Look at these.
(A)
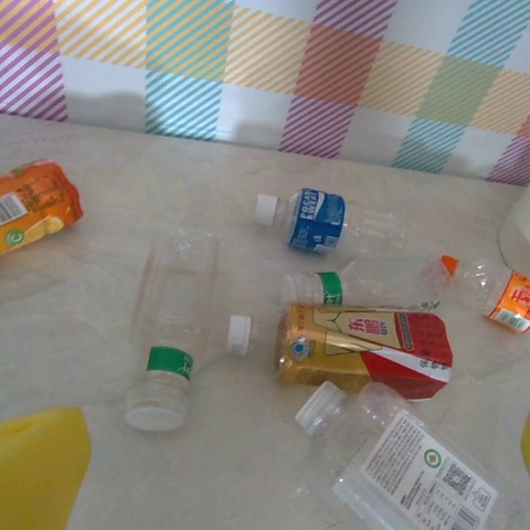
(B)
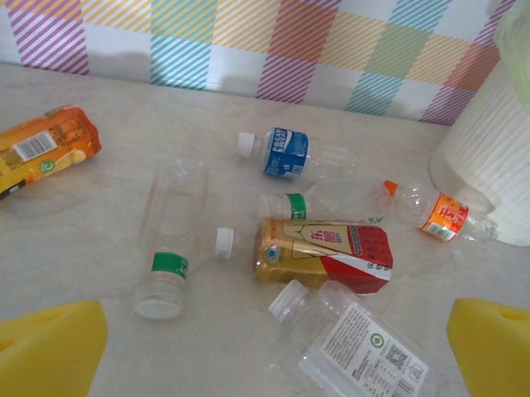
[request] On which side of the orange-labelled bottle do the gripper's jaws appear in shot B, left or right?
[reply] left
